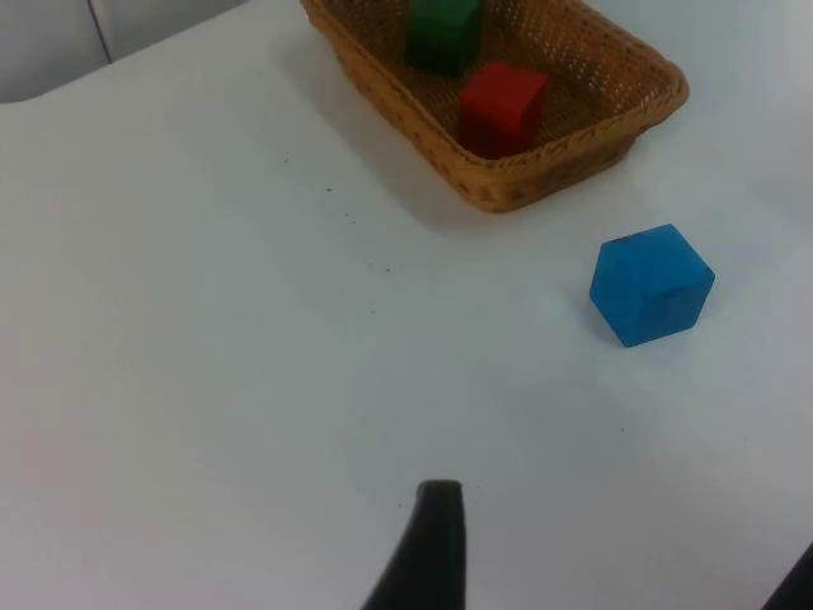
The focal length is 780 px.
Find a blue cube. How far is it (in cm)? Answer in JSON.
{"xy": [651, 285], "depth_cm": 46.3}
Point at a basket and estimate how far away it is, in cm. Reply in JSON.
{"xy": [559, 165], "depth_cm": 52.7}
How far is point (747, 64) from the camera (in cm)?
69.1
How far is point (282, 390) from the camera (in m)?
0.478
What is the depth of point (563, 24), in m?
0.647
